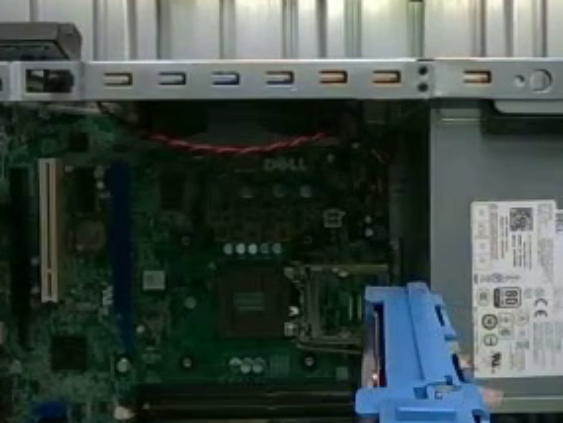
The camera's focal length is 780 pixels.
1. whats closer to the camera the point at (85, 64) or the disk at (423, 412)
disk at (423, 412)
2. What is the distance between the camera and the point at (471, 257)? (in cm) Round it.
34
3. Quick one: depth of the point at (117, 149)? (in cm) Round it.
49
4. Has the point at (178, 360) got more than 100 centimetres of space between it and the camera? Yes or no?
No
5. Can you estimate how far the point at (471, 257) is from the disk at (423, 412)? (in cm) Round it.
21
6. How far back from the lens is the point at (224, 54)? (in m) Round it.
0.50
